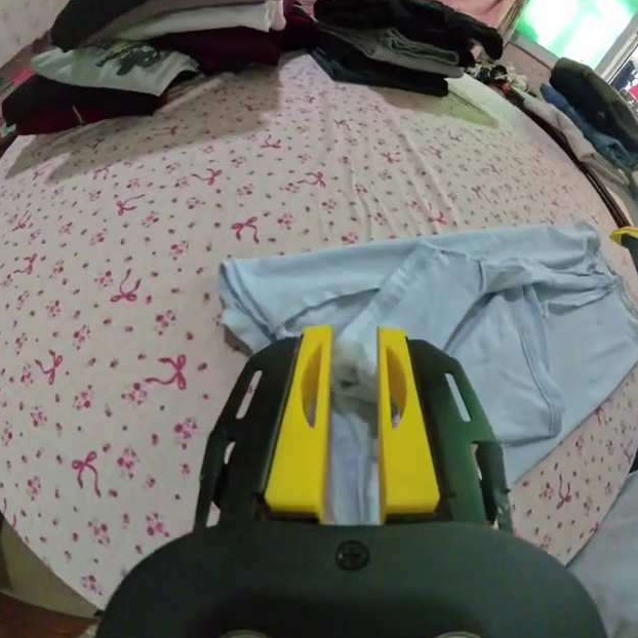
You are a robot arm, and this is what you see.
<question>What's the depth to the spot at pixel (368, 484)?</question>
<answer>Approximately 6.6 inches.</answer>
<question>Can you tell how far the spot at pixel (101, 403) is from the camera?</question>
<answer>Approximately 6.5 inches.</answer>
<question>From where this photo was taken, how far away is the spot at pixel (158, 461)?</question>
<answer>Approximately 6.1 inches.</answer>
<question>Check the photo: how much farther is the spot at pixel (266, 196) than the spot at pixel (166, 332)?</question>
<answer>Approximately 2.6 inches.</answer>
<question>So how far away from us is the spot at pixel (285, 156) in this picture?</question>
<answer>Approximately 11.4 inches.</answer>
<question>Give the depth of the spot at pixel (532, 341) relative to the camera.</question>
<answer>Approximately 8.5 inches.</answer>
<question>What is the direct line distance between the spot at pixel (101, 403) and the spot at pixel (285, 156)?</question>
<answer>Approximately 11.3 inches.</answer>
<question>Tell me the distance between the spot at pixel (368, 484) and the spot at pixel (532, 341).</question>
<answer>Approximately 7.6 inches.</answer>
